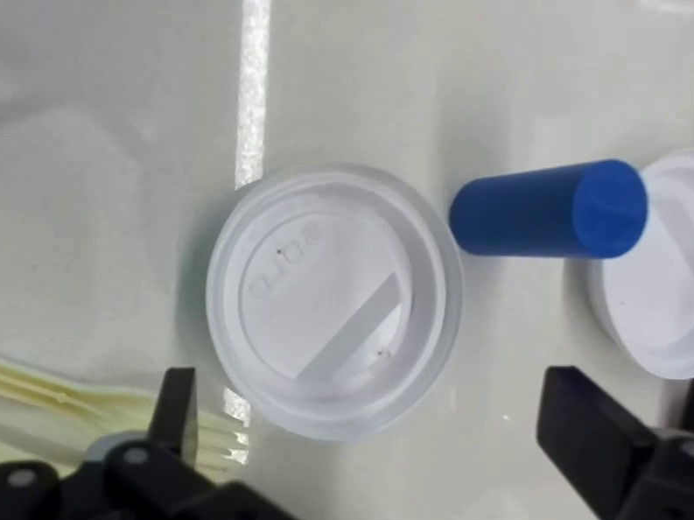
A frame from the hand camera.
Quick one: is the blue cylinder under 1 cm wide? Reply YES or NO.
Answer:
NO
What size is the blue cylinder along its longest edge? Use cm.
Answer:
Roughly 6.5 cm
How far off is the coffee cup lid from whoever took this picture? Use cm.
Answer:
Roughly 23.2 cm
